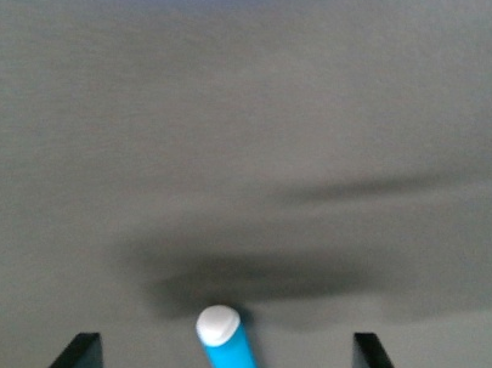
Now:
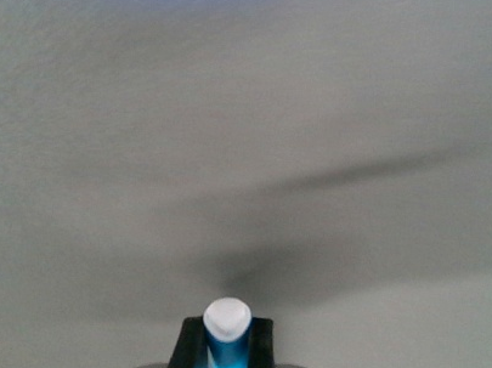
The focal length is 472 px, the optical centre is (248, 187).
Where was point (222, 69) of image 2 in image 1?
[349, 71]
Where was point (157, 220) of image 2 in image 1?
[248, 219]
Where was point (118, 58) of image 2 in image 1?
[250, 53]
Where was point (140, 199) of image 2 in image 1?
[236, 196]
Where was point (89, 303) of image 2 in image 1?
[158, 299]
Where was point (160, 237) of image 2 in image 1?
[247, 237]
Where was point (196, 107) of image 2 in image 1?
[314, 107]
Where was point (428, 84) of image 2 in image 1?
out of view
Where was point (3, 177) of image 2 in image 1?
[107, 164]
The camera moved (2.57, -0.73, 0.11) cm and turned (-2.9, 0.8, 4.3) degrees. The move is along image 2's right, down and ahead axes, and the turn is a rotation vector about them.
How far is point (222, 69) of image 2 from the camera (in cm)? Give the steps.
Match in image 1: (349, 71)
Lens distortion: small
With the camera's turn undone = (349, 71) rotated by (2.9, -0.8, -4.3) degrees = (334, 39)
Disparity in x = 334 - 222 = 112 px
Pixels from centre = 334 - 248 = 86 px
Depth = (focal length * move right - pixels from centre * move ahead) / disparity = (472 * 2.57 - 86 * 0.11) / 112 = (1213.04 - 9.46) / 112 = 1203.58 / 112 = 10.7 cm
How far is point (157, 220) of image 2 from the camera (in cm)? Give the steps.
Match in image 1: (248, 219)
Lens distortion: small
With the camera's turn undone = (248, 219) rotated by (2.9, -0.8, -4.3) degrees = (243, 195)
Disparity in x = 243 - 157 = 86 px
Pixels from centre = 243 - 248 = -5 px
Depth = (focal length * move right - pixels from centre * move ahead) / disparity = (472 * 2.57 - (-5) * 0.11) / 86 = (1213.04 - (-0.55)) / 86 = 1213.59 / 86 = 14.1 cm
